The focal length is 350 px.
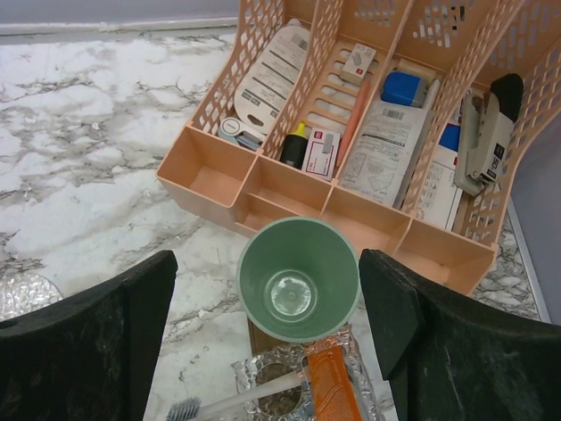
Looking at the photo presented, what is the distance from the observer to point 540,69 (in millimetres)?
385

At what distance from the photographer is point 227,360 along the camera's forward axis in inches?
14.38

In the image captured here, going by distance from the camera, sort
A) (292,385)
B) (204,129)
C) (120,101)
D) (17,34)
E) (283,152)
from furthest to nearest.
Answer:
(17,34)
(120,101)
(283,152)
(204,129)
(292,385)

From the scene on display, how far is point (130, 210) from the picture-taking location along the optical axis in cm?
41.9

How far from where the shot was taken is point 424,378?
0.09 metres

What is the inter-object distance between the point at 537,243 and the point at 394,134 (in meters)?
0.22

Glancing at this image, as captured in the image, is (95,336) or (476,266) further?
(476,266)

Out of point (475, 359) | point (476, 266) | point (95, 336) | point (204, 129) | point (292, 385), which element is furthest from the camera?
point (204, 129)

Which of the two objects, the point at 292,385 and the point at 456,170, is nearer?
the point at 292,385

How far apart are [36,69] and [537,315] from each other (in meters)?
0.71

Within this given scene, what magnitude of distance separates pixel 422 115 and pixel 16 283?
20.38 inches

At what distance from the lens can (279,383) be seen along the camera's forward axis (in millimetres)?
269

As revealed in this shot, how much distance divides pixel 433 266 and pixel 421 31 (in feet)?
0.96

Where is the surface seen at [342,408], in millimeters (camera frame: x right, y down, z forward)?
(40, 126, 221)

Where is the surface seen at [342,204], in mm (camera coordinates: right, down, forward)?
(65, -6, 363)

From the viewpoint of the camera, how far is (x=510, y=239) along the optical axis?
413mm

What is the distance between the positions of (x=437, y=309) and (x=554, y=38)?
441 millimetres

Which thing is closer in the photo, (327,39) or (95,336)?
(95,336)

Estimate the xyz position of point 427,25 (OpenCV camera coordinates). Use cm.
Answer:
(18.1, -22.8, 42.8)

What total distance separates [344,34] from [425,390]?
0.50 metres

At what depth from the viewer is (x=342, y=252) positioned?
0.26 meters

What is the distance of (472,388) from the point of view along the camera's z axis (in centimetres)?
6.5

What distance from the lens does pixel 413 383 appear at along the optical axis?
9.2cm
